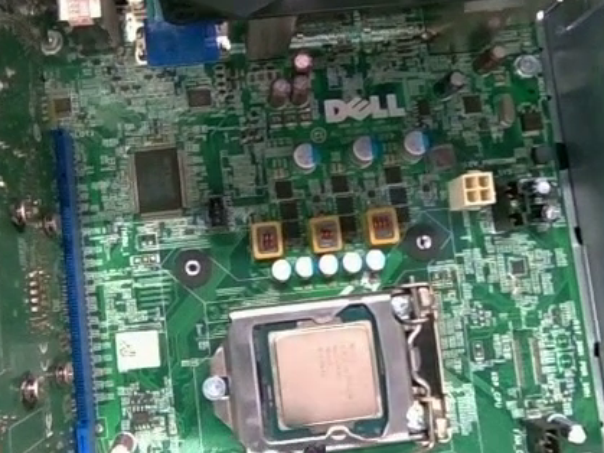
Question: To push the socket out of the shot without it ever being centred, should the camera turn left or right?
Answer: Left

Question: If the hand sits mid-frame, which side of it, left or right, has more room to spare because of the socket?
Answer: Left

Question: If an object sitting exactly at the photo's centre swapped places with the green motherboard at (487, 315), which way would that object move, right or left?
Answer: Right

